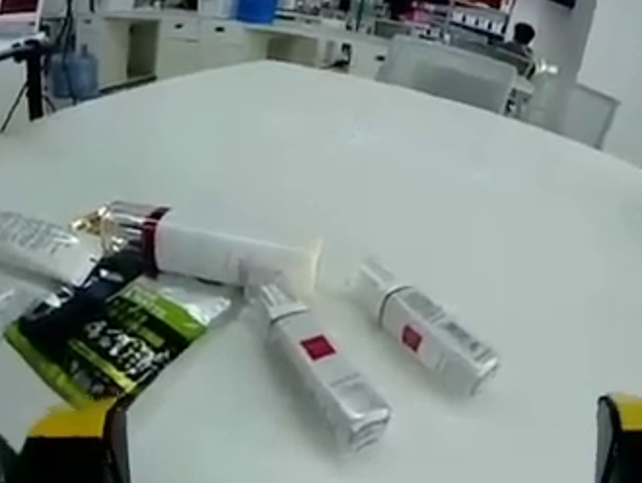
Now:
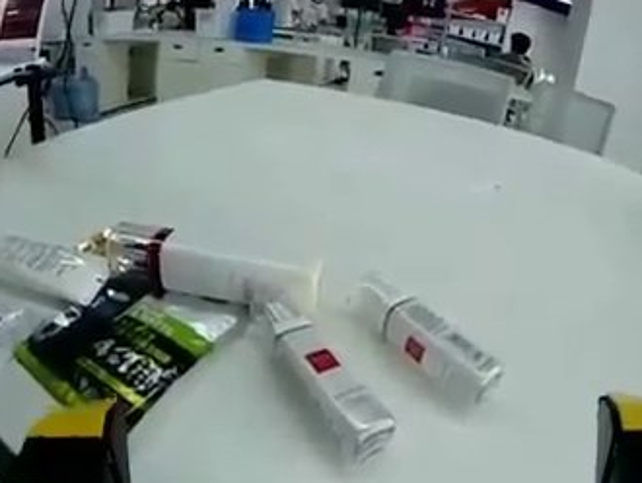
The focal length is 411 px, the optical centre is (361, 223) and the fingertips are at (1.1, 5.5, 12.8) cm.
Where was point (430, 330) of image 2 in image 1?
[427, 318]
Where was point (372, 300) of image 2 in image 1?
[369, 285]
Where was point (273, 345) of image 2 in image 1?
[267, 330]
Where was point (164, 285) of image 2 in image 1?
[158, 265]
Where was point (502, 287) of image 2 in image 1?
[500, 277]
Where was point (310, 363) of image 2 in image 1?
[305, 349]
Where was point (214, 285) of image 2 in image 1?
[210, 266]
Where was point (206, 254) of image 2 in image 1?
[202, 234]
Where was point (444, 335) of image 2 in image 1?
[441, 324]
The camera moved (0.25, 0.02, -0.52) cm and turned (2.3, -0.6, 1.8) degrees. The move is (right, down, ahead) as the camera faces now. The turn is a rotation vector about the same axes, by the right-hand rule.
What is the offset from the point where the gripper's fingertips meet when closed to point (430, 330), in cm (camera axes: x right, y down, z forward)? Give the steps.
Same point in image 1: (427, 318)
Lens distortion: small
Without the rotation = (427, 318) rotated by (-2.3, 0.6, -1.8) degrees = (435, 334)
Parallax in x = 435 - 430 = 5 px, too small to triangulate
Estimated depth ~ 24.9 cm
Right of the camera ~ 4.3 cm
Down from the camera ~ 6.7 cm
Offset = (right, down, depth) - fingertips = (4.3, 6.7, 24.9) - (1.1, 5.5, 12.8) = (3.2, 1.2, 12.1) cm
Between the fingers? no
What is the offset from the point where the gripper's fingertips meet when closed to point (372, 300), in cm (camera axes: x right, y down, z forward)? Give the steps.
Same point in image 1: (369, 285)
Lens distortion: small
Without the rotation = (369, 285) rotated by (-2.3, 0.6, -1.8) degrees = (376, 302)
Parallax in x = 376 - 372 = 4 px, too small to triangulate
Estimated depth ~ 28.0 cm
Right of the camera = (x - centre x) * depth / focal length = (372 - 361) * 28.0 / 411 = 0.7 cm
Down from the camera = (y - centre y) * depth / focal length = (300 - 223) * 28.0 / 411 = 5.2 cm
Offset = (right, down, depth) - fingertips = (0.7, 5.2, 28.0) - (1.1, 5.5, 12.8) = (-0.4, -0.3, 15.2) cm
Between the fingers? no
